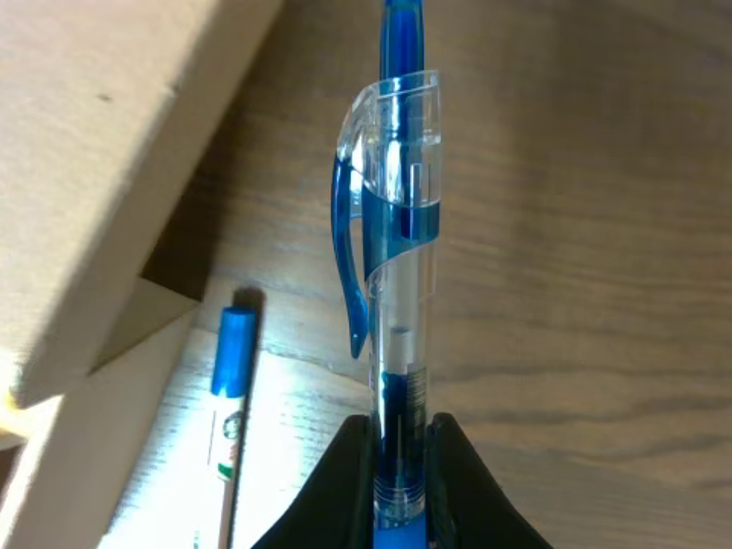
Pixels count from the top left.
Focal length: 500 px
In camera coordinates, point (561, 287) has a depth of 8.6 inches.
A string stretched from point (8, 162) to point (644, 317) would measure 9.5 inches.
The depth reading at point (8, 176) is 5.1 inches.
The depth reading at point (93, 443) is 6.7 inches.
